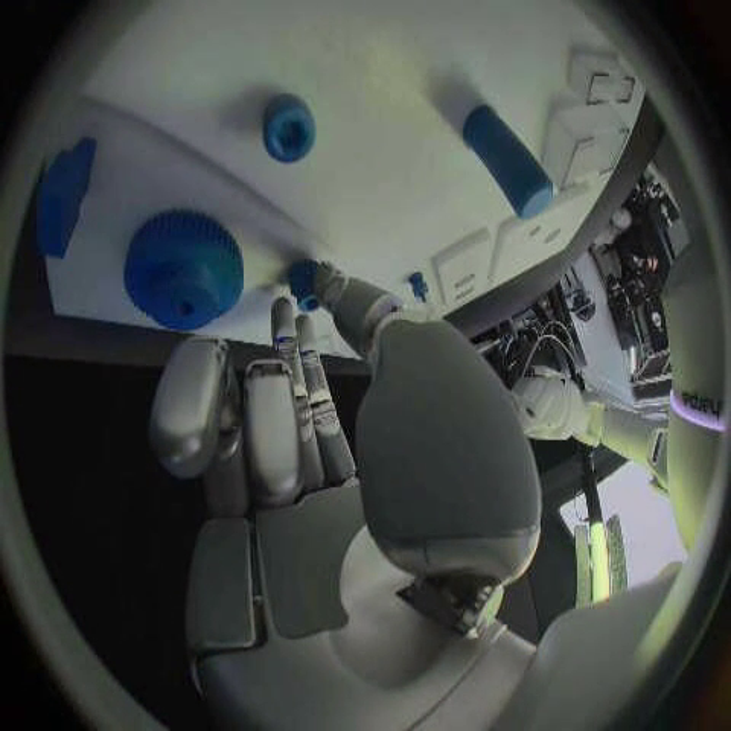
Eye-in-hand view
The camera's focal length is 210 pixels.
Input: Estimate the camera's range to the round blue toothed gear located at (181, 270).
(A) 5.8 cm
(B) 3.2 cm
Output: (A) 5.8 cm
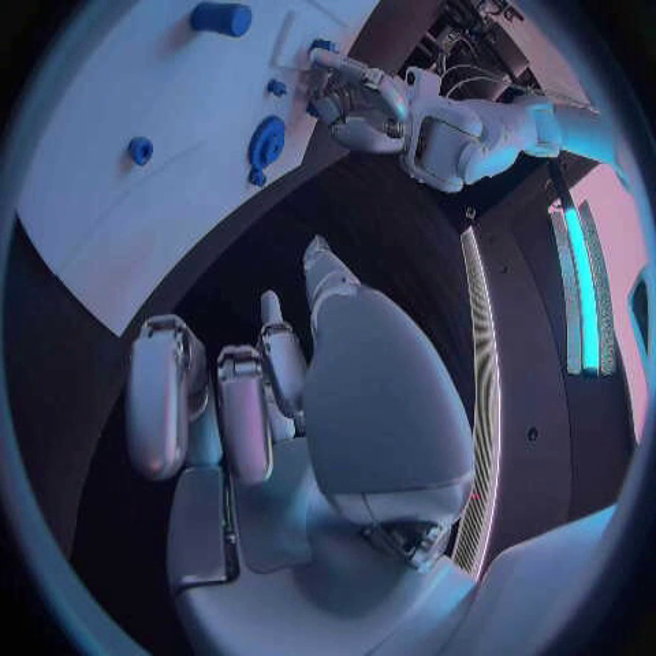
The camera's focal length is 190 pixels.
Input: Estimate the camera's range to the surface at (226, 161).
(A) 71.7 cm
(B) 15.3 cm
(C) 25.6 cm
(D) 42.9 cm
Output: (B) 15.3 cm
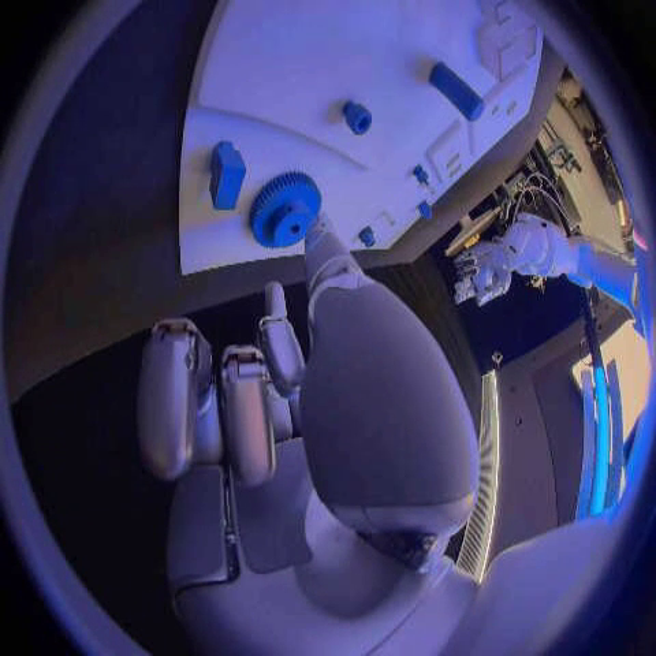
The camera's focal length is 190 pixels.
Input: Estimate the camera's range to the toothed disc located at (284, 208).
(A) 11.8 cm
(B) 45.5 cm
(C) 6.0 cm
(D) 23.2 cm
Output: (A) 11.8 cm
